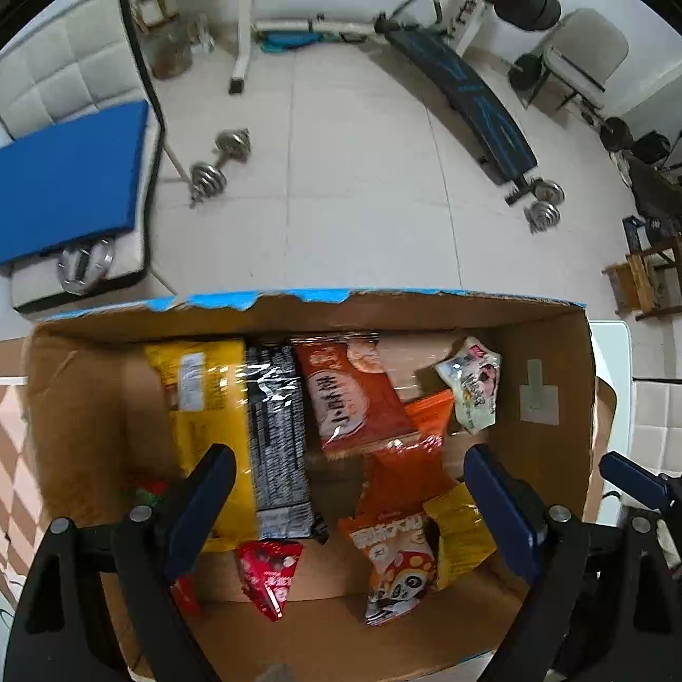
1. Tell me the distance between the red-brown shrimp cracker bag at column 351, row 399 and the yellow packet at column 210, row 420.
Estimated: 3.6 inches.
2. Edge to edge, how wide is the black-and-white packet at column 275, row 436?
roughly 1.5 inches
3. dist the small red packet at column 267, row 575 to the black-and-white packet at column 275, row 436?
Around 4.3 inches.
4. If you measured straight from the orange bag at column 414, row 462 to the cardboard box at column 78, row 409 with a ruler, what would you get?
Approximately 9.1 inches.
